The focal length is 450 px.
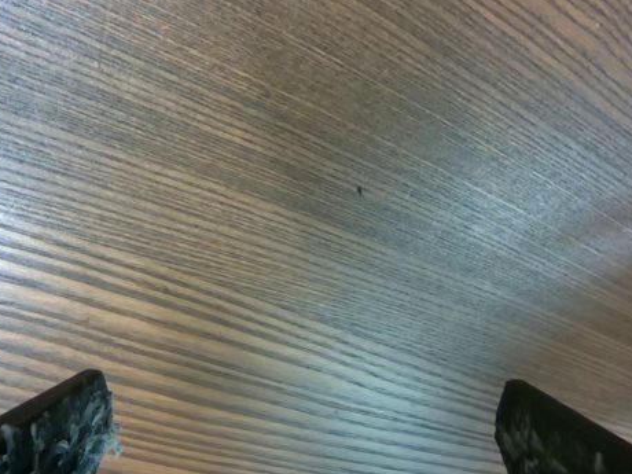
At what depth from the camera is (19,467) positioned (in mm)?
66

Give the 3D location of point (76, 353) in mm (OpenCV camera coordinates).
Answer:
(-86, 42, 157)

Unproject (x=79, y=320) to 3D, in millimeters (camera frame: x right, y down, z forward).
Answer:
(-82, 29, 151)

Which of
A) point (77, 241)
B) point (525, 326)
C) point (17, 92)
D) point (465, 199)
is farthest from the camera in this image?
point (525, 326)

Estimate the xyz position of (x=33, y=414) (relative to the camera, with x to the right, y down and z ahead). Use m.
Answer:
(-0.045, 0.028, 0.070)

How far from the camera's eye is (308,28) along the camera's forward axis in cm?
12.8

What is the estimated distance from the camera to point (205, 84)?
0.13m

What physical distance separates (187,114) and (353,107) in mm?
51

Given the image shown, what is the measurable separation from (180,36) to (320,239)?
0.08 m

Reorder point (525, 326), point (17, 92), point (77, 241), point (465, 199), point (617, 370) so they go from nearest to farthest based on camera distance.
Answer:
point (17, 92)
point (77, 241)
point (465, 199)
point (525, 326)
point (617, 370)

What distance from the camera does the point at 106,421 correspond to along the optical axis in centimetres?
9.5

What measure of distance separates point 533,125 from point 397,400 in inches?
5.19

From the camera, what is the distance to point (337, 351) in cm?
18.5

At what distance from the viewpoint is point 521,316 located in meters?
0.20

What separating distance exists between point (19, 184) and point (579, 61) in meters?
0.18

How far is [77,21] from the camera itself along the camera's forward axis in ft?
0.37

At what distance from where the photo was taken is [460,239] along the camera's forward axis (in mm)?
175

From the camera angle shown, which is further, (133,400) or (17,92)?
(133,400)

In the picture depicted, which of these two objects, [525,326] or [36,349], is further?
[525,326]

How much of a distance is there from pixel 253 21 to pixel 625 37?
12.8 centimetres

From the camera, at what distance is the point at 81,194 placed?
13.3 centimetres

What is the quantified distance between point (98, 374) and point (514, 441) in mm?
85

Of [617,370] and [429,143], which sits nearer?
[429,143]
